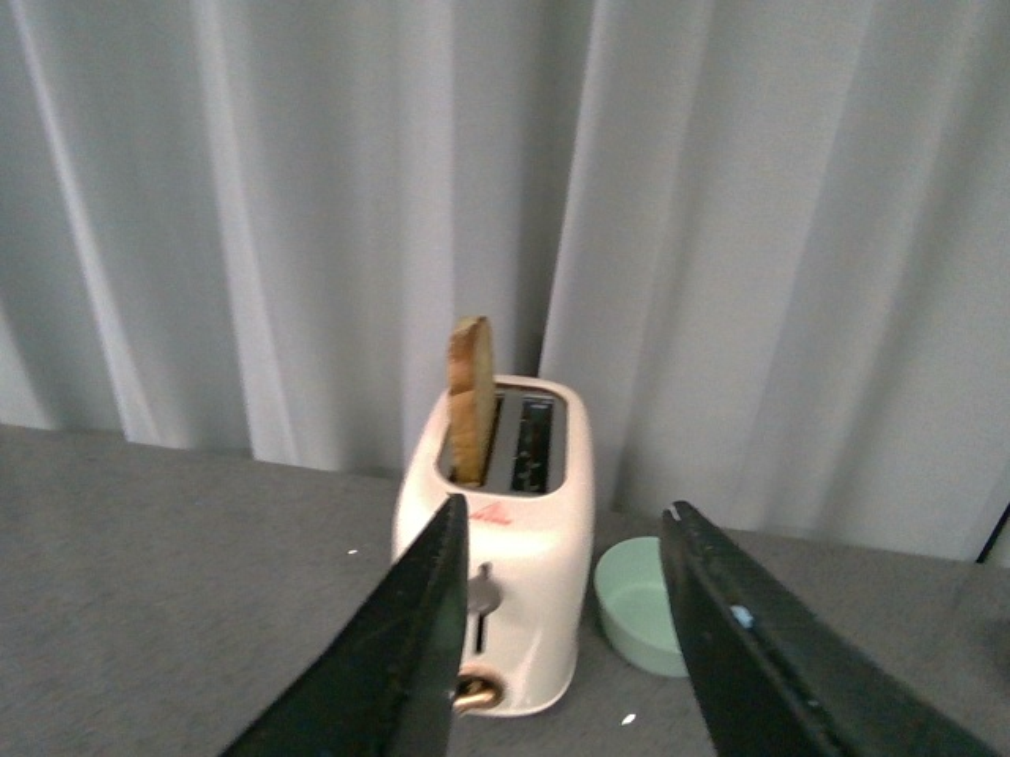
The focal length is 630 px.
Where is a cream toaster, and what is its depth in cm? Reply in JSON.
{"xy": [531, 511], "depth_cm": 36.9}
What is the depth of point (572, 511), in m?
0.383
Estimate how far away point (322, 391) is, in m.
0.633
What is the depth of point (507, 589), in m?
0.375
